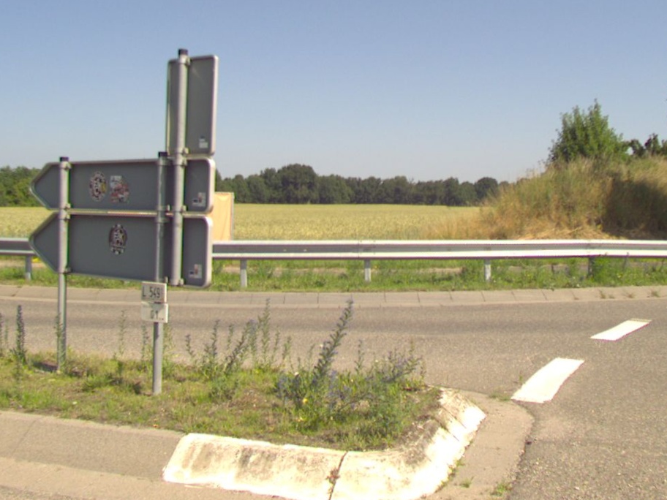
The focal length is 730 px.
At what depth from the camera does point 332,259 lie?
11.5 m

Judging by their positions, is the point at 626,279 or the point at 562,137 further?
the point at 562,137

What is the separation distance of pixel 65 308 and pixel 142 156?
694 cm

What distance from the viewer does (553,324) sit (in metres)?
9.06

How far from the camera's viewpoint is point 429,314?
391 inches

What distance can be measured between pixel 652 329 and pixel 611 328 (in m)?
0.46

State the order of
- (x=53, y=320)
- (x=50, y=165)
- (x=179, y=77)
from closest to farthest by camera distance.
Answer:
(x=179, y=77), (x=50, y=165), (x=53, y=320)

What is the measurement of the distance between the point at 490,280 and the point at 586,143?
3268 centimetres

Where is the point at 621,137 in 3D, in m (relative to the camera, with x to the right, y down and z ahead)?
(17.18, -6.49, 42.80)

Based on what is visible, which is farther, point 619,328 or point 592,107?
point 592,107

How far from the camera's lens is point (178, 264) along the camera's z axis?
185 inches

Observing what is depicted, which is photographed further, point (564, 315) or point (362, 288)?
point (362, 288)

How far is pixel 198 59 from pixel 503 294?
7.70 m

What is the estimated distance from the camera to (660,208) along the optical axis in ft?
85.8

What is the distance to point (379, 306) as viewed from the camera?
10.9m

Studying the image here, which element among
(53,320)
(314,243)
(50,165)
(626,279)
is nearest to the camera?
(50,165)

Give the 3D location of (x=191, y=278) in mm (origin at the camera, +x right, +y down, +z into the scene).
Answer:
(-910, 178, 4749)

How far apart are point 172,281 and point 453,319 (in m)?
5.49

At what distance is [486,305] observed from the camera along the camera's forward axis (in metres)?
10.7

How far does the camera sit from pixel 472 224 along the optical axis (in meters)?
25.3

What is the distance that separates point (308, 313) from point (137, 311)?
8.60ft

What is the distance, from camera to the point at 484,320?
9410mm

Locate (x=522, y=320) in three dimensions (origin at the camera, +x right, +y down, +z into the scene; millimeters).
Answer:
(2437, 879, 9434)
